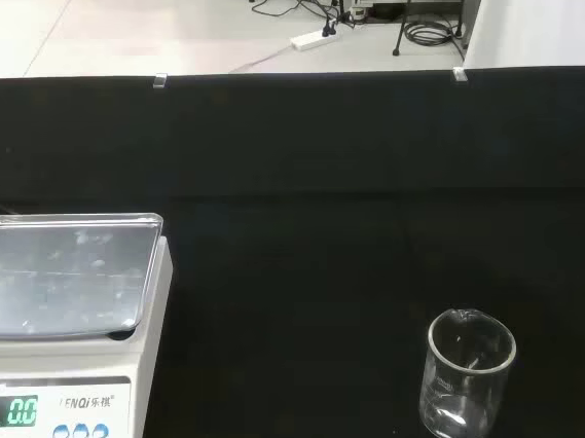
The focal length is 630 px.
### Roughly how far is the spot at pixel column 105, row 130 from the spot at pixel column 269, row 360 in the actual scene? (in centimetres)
About 48.1 cm.

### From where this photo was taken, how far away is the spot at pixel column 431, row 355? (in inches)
About 19.9 in.

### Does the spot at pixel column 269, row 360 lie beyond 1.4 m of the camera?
Nope.

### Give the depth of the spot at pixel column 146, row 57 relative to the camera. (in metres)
About 2.792 m.

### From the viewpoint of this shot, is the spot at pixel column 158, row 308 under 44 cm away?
Nope.

